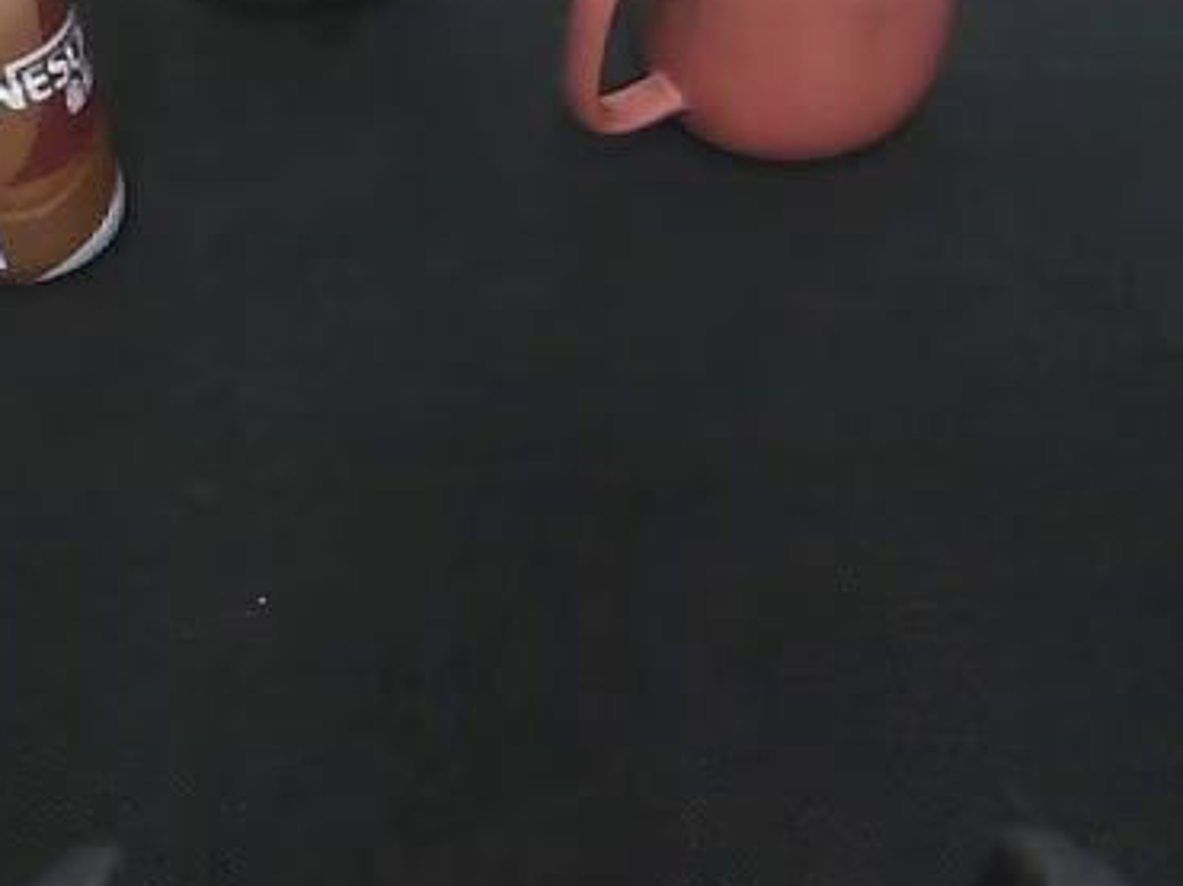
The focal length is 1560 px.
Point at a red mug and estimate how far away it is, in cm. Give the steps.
Pixel: (794, 39)
Endpoints: (570, 43), (944, 43)
Apparent span = 944 − 570 = 374 px
Actual span ≈ 9.4 cm
Distance = focal length × actual span ÷ apparent span = 1560 × 9.4 ÷ 374 = 39.2 cm
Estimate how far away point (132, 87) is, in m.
0.415
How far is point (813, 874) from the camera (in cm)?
27.5
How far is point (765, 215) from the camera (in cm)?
38.4
